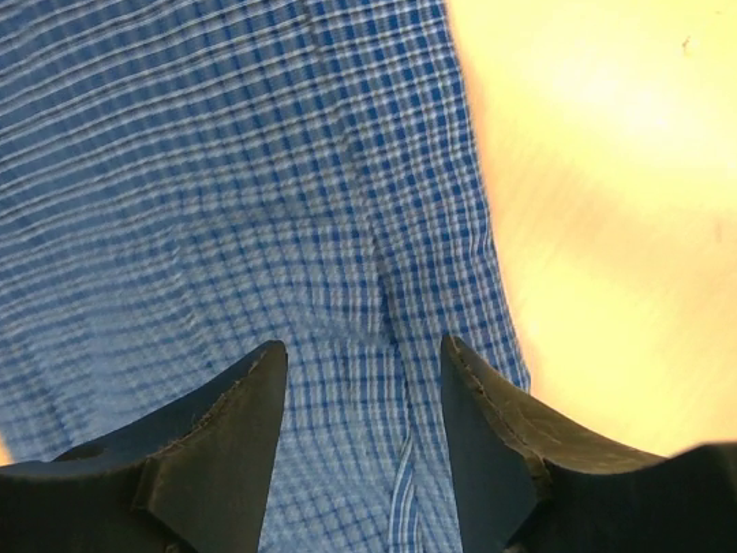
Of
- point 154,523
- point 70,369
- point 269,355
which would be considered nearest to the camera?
point 154,523

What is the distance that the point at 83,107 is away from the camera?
0.679 ft

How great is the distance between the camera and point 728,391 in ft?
0.677

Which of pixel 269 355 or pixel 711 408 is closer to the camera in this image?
pixel 269 355

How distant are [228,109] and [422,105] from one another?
70 mm

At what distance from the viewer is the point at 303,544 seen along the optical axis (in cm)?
25.6

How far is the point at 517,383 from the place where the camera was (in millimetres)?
204

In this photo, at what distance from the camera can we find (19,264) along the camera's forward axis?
0.791ft

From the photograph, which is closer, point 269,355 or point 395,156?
point 269,355

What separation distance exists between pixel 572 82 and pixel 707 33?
42 millimetres

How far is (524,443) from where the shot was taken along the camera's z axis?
7.6 centimetres

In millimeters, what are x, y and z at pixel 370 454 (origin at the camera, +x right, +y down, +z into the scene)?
(1, 77, 233)

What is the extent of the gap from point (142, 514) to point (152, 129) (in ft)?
0.579

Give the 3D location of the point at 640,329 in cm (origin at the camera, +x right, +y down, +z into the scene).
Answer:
(10.5, 2.0, 20.4)

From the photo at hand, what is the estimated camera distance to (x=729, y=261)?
0.189 meters

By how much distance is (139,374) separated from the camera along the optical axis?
247 mm

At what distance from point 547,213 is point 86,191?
18.3 centimetres

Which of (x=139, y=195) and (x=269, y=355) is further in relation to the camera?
(x=139, y=195)

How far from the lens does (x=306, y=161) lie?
20.1cm

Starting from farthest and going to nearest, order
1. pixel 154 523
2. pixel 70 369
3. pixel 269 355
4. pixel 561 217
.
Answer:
pixel 70 369 > pixel 561 217 > pixel 269 355 > pixel 154 523

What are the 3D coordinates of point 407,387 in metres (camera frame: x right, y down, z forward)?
(0.016, 0.046, 0.225)

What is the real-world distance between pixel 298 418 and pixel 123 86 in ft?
0.481

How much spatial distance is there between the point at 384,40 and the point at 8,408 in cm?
24.4
